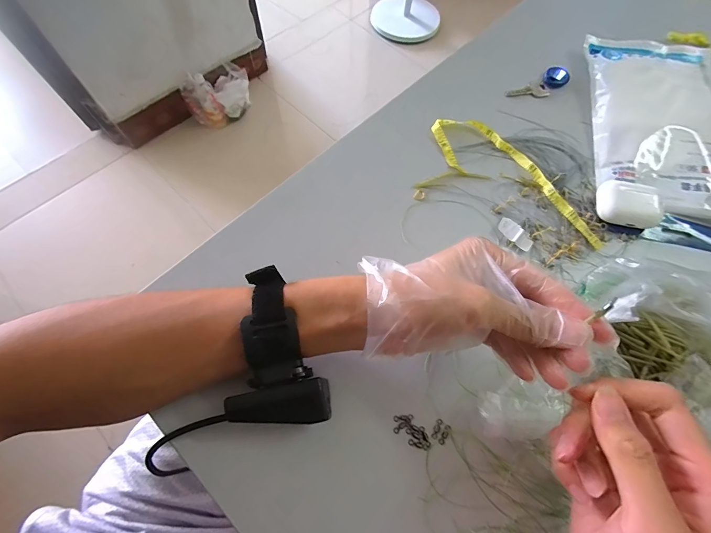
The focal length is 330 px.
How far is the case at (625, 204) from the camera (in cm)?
32.7
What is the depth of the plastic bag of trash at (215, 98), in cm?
115.7
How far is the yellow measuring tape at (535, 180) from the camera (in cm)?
34.8
